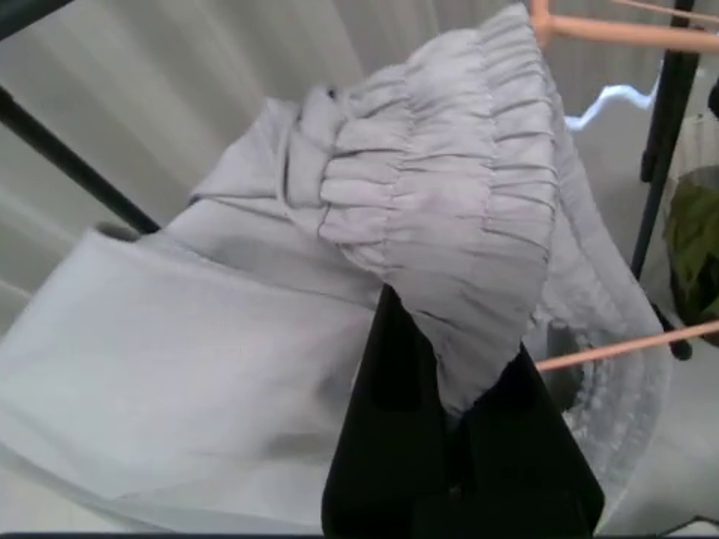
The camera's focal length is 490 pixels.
Prompt: What distance separates pixel [123, 62] from the camera? Report lengths in mm. A rough figure will do. Spell it out.
Response: One thousand eight millimetres

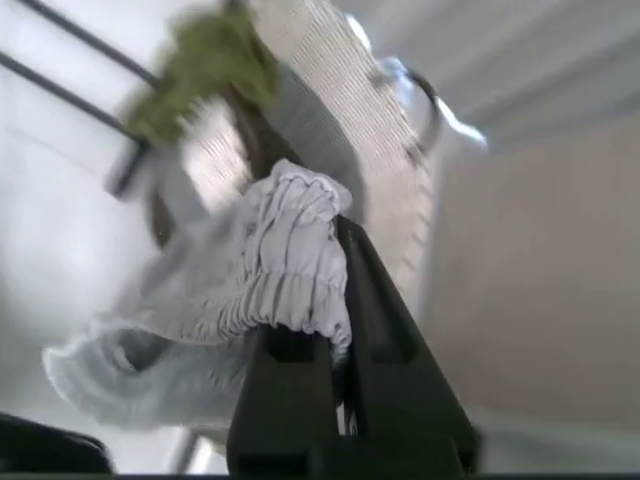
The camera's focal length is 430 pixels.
Prompt: What distance separates pixel [443, 224] from the camera? Report lengths in mm. A rough figure will do. Spell it out.
Response: One thousand three hundred fifty-eight millimetres

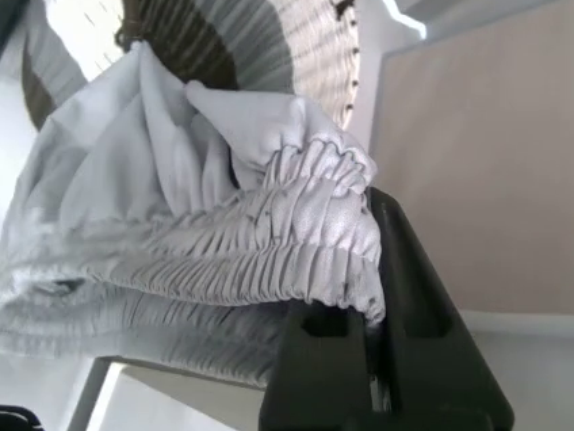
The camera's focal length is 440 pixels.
Prompt: What distance separates pixel [420, 64] from the camera? Report lengths in mm. A rough figure will do. Spell it out.
Response: One thousand two hundred twenty-eight millimetres

